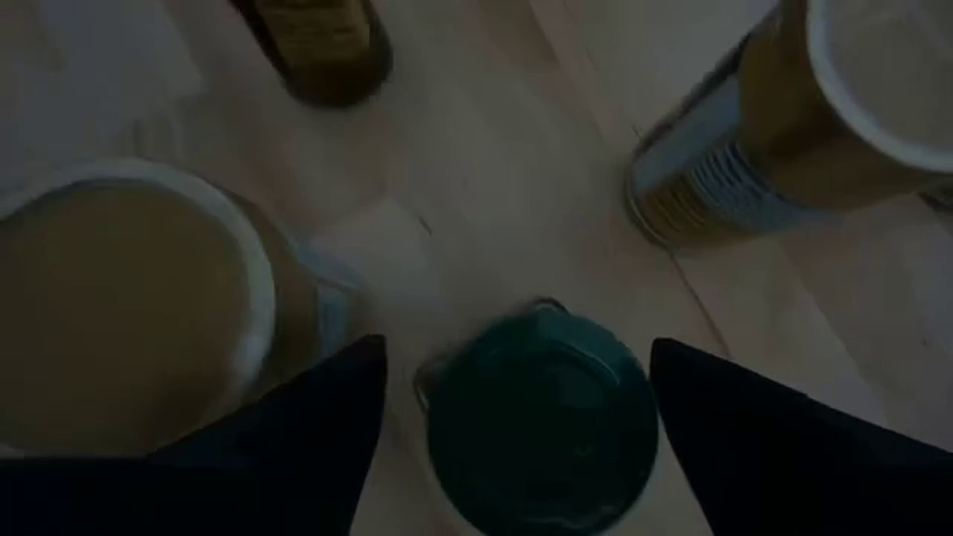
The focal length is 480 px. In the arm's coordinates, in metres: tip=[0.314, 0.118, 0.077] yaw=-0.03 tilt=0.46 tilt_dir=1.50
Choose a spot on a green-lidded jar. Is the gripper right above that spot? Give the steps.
Green-lidded jar: pixel (539, 420)
Where the gripper would land: (527, 352)
Gap right in the picture: about 0.000 m
Gap up in the picture: about -0.011 m
Picture right, in the arm's axes = (cos(yaw), sin(yaw)) = (cos(-0.03), sin(-0.03)) = (1.000, -0.030)
Picture up, in the arm's axes = (-sin(yaw), cos(yaw)) = (0.030, 1.000)
Move = gap right * picture right + gap up * picture up = 0.000 * (1.000, -0.030) + (-0.011) * (0.030, 1.000) = (0.000, -0.011) m
Target = tip + move = (0.314, 0.118) + (0.000, -0.011) = (0.314, 0.107) m
Distance to move = sqrt(0.000^2 + (-0.011)^2) = 0.011 m
Lined up (within 0.02 m)? 0.011 < 0.02, so yes
